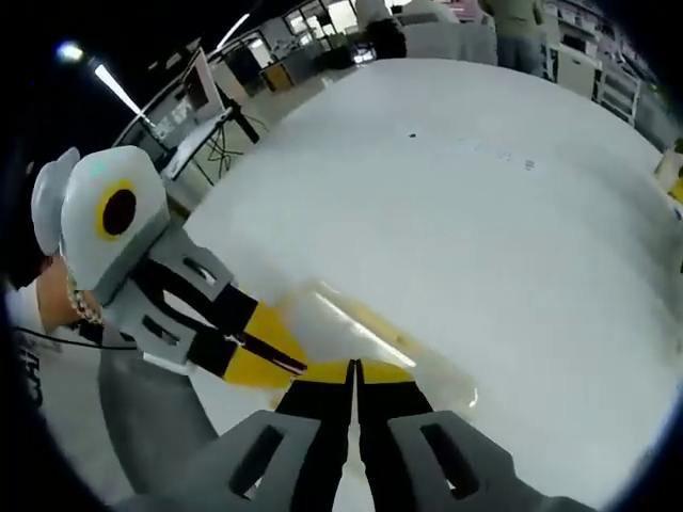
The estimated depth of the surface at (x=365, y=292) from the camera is 25.0 cm.
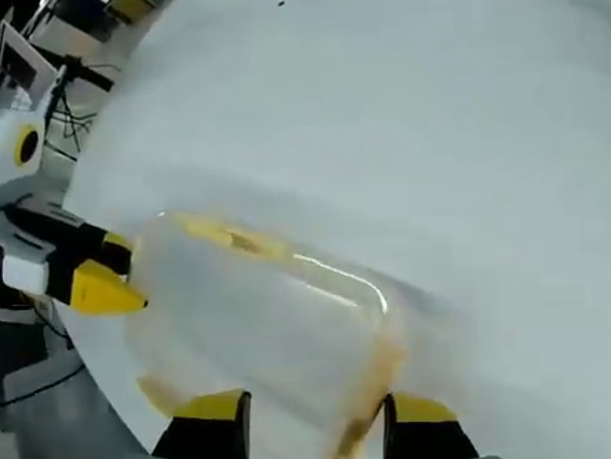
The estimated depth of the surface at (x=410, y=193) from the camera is 18.1 cm.
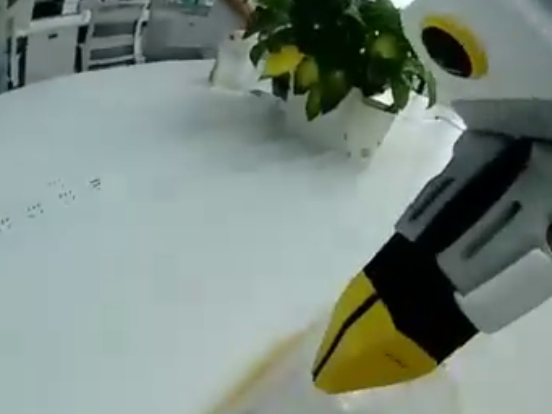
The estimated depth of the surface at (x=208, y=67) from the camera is 95.5 cm.
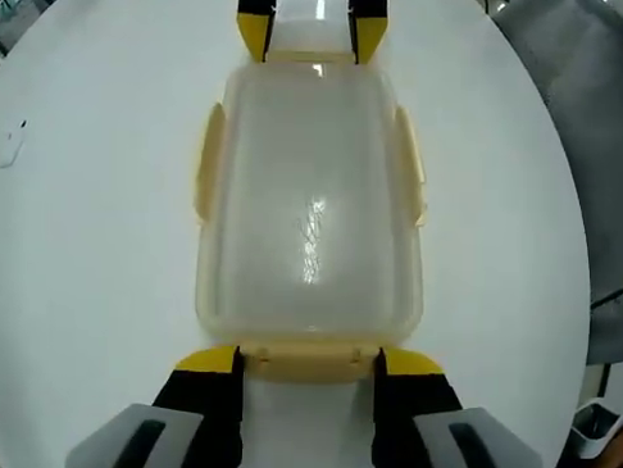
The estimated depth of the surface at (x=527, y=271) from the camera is 13.7 cm.
